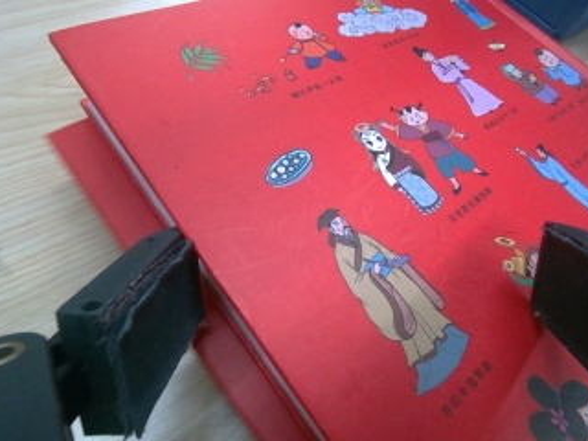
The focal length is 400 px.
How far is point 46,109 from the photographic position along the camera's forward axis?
16.0 centimetres

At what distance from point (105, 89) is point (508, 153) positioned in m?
0.125

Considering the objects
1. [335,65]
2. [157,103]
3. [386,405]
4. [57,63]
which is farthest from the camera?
[57,63]

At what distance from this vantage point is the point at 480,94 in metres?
0.151

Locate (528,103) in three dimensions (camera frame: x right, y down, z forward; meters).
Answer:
(0.096, -0.048, 0.155)

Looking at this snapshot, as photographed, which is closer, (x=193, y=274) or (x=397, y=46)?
(x=193, y=274)

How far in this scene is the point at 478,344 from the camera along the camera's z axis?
87mm

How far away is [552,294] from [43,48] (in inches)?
8.19

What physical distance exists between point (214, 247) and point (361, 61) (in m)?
0.096

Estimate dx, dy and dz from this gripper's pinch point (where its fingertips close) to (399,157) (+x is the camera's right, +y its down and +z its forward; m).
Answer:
(0.013, -0.025, 0.005)

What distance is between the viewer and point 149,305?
0.070 metres

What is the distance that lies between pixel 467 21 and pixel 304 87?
0.106 metres

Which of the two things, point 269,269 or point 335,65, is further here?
point 335,65

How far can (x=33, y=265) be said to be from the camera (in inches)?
5.07

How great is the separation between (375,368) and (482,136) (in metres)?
0.093

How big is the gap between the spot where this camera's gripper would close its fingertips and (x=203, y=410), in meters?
0.065

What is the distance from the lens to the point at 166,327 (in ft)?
0.250

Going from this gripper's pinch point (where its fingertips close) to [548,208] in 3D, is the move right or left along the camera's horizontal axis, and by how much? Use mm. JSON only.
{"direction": "right", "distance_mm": 59}

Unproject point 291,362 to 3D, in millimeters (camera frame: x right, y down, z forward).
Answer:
(0, 28, 79)

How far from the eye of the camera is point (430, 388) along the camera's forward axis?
8.0 centimetres

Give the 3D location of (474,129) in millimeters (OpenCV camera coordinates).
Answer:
(64, -32, 135)

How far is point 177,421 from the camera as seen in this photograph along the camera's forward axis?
0.112 m

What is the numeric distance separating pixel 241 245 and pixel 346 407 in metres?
0.040

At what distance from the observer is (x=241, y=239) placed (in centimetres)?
9.2

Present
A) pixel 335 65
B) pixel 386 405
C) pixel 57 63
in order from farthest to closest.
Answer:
pixel 57 63 → pixel 335 65 → pixel 386 405

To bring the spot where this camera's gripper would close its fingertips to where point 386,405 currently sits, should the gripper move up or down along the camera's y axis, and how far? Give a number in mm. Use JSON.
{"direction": "down", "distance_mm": 30}
